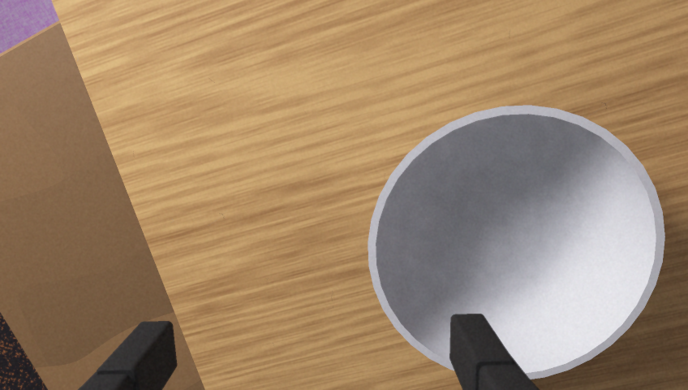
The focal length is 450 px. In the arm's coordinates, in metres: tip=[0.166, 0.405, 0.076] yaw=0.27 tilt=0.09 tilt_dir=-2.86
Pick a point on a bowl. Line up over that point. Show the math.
Bowl: at (518, 236)
Where the gripper would land: (339, 252)
Error right in the image ~ 0.079 m
Error up in the image ~ 0.009 m
Image right, in the arm's axes = (cos(yaw), sin(yaw)) = (cos(0.27), sin(0.27)) = (0.964, 0.267)
Image up, in the arm's axes = (-sin(yaw), cos(yaw)) = (-0.267, 0.964)
Move = error right * image right + error up * image up = 0.079 * (0.964, 0.267) + 0.009 * (-0.267, 0.964) = (0.074, 0.030) m
Goal = tip + move = (0.166, 0.405) + (0.074, 0.030) = (0.240, 0.435) m
Length of the move = sqrt(0.074**2 + 0.030**2) = 0.080 m
Lined up before the move (within 0.02 m)? 0.080 >= 0.02, so no
